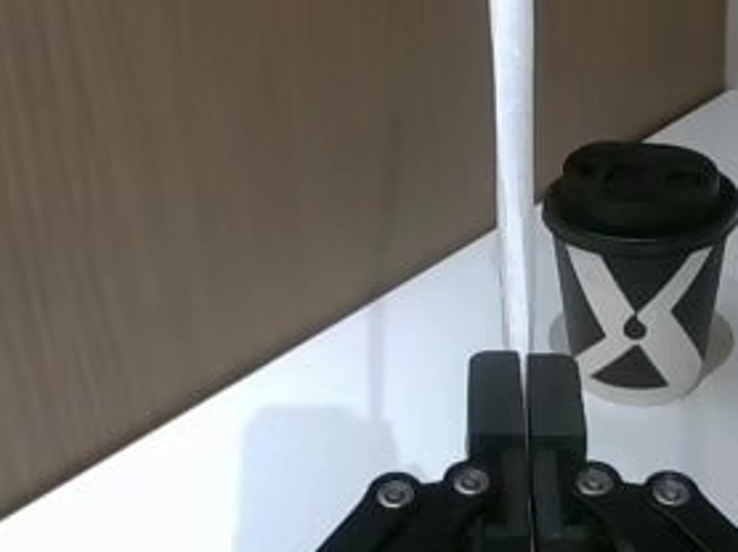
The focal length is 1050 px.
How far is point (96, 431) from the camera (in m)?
0.475
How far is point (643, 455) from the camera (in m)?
0.461
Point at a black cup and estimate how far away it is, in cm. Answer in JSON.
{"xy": [641, 218], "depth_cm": 45.3}
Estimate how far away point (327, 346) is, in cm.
55.8
